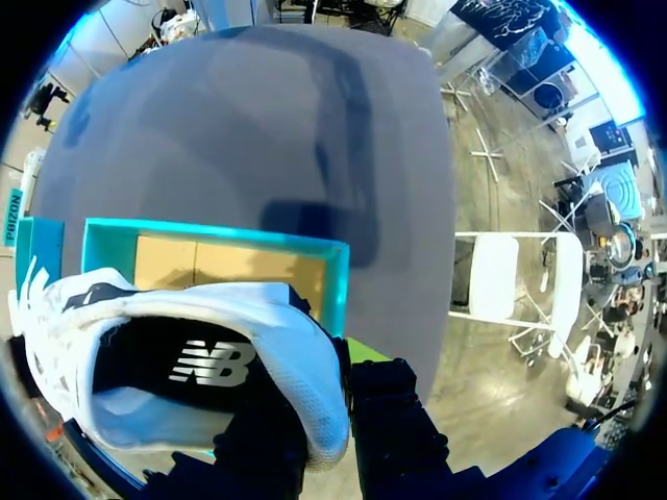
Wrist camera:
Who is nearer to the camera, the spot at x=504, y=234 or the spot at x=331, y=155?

the spot at x=331, y=155

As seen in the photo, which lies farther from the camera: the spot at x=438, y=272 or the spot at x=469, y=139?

the spot at x=469, y=139

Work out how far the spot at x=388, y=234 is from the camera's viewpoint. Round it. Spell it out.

fourteen inches

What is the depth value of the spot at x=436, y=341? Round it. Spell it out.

fourteen inches

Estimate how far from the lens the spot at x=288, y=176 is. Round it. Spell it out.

thirteen inches

